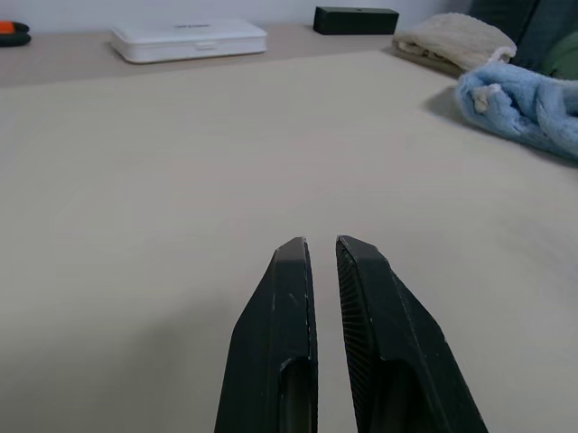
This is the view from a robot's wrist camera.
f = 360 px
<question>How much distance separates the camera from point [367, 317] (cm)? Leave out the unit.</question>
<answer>6.5</answer>
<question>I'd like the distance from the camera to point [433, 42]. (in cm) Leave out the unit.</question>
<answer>50.7</answer>
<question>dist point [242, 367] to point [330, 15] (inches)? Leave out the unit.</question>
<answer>26.7</answer>
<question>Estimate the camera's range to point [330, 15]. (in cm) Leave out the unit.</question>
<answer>61.6</answer>
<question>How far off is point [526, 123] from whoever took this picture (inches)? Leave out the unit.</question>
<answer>13.3</answer>
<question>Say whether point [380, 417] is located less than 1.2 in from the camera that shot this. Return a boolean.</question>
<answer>false</answer>
